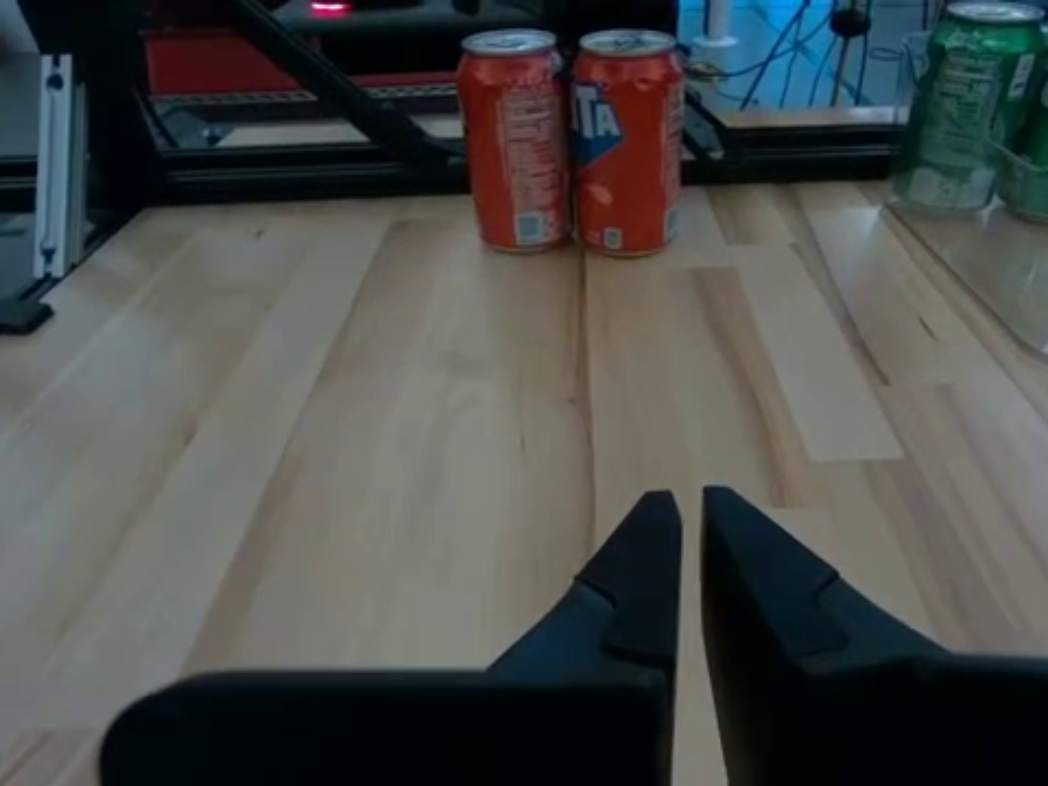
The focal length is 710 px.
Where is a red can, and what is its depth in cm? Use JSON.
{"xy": [511, 64], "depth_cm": 38.9}
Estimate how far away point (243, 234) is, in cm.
49.7
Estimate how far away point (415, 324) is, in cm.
39.8
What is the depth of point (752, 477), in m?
0.298
